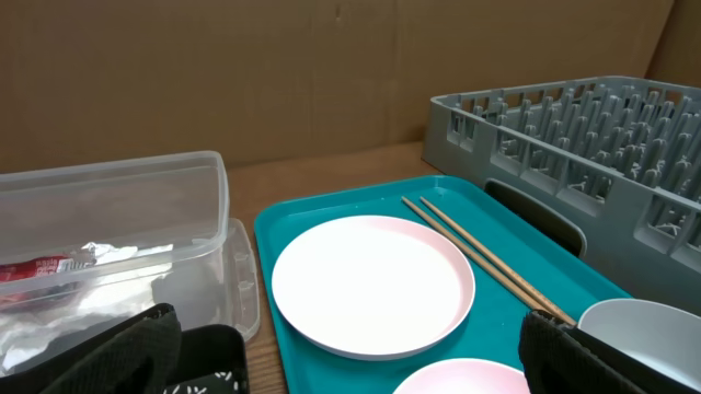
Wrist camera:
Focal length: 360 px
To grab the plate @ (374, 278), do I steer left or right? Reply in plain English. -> The plate @ (374, 278) is positioned to the gripper's right.
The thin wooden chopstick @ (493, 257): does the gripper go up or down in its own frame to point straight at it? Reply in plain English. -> For pointing at the thin wooden chopstick @ (493, 257), the required vertical shift in the tool frame is down.
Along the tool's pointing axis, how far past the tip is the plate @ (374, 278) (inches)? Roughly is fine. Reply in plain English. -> Looking down the gripper's axis, the fingertips are behind the plate @ (374, 278) by 8 in.
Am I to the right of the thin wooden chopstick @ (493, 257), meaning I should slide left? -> no
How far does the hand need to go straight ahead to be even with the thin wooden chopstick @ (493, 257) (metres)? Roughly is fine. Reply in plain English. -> The fingertips would draw level with the thin wooden chopstick @ (493, 257) after a forward move of 0.24 m.
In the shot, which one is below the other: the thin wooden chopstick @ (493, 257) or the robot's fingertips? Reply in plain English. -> The robot's fingertips appear below the thin wooden chopstick @ (493, 257) in the shot.
